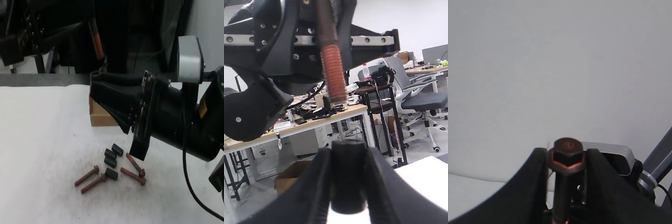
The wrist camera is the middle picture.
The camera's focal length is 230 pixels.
- dist the spot at pixel (278, 49) to the black sleeve @ (348, 179)?
Options: 19 cm | 9 cm | 40 cm
- 9 cm
- Need the farther of the spot at pixel (225, 192) and the black sleeve @ (348, 179) from the camera.
Options: the spot at pixel (225, 192) | the black sleeve @ (348, 179)
- the spot at pixel (225, 192)
- depth from camera for the spot at pixel (333, 88)
Options: 69 cm | 20 cm | 11 cm | 37 cm
- 11 cm
- Between the spot at pixel (429, 9) and the spot at pixel (263, 212), which is nearer the lens?
Options: the spot at pixel (263, 212) | the spot at pixel (429, 9)
- the spot at pixel (263, 212)
- What's the as-the-crow-flies distance from the spot at pixel (225, 192) to the spot at pixel (263, 212)?
Options: 197 cm | 113 cm
- 197 cm
- Quick one: depth of the spot at pixel (278, 49)?
Options: 15 cm | 8 cm | 4 cm | 29 cm
- 15 cm
- Estimate the camera's range to the spot at pixel (311, 149).
Options: 470 cm | 315 cm
- 315 cm
